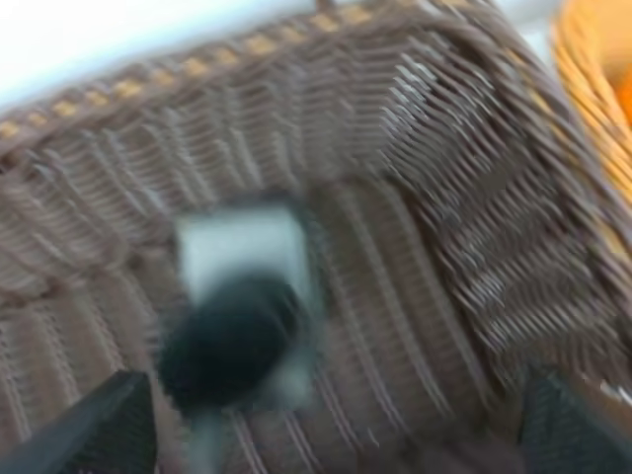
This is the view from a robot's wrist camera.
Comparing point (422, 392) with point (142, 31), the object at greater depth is point (142, 31).
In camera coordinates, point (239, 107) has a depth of 225 mm.
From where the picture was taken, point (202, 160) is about 246 mm away.
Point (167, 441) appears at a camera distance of 259 mm.
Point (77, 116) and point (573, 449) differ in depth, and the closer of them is point (573, 449).
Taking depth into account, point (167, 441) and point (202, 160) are 121 mm apart.
